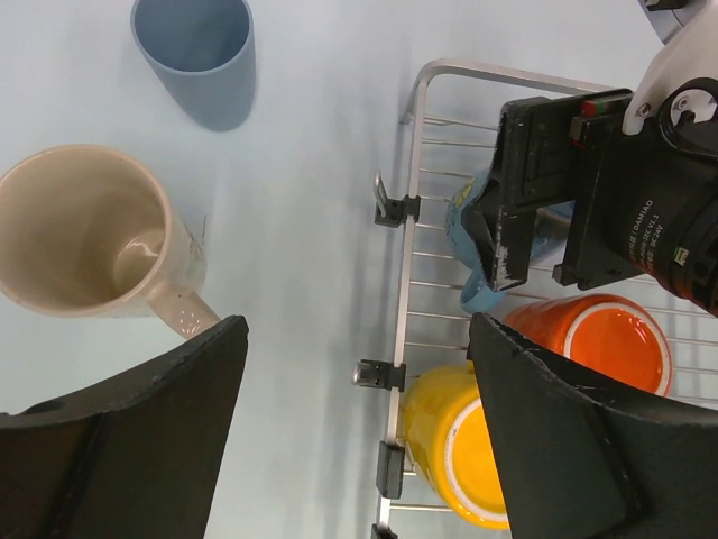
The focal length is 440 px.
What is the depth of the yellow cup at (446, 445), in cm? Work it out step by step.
Actual span: about 9.2 cm
Edge pixels: (429, 370), (463, 517)
Span in the image = sqrt((463 - 429)^2 + (517 - 370)^2) = 151 px
Depth = focal length * actual span / span in the image = 440 * 9.2 / 151 = 26.8 cm
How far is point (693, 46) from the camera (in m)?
0.167
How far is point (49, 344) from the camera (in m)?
0.337
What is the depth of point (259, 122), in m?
0.390
